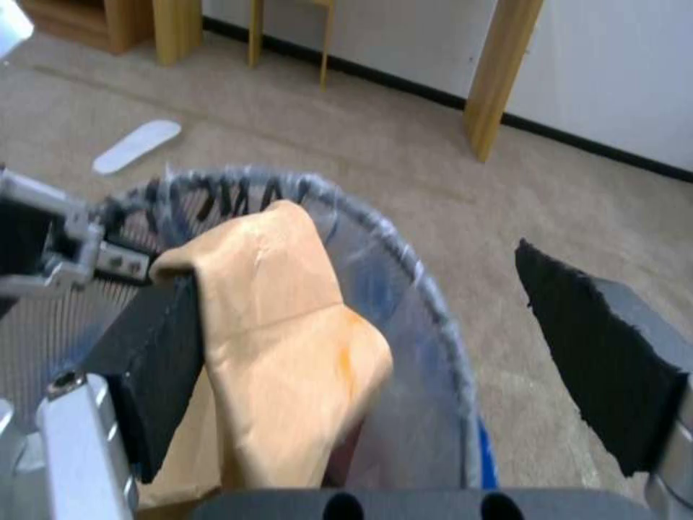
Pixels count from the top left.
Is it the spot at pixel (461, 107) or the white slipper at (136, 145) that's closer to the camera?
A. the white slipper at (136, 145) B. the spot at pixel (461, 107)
A
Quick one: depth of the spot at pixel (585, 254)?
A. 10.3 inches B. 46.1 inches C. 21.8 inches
B
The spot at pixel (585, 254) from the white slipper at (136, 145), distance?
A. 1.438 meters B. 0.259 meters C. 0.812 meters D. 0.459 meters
A
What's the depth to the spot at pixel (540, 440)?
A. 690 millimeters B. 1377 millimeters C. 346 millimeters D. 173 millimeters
A
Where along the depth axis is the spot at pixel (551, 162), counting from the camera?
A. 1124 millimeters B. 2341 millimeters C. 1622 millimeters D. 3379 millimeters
C
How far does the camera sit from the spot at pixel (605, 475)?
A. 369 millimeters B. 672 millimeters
B
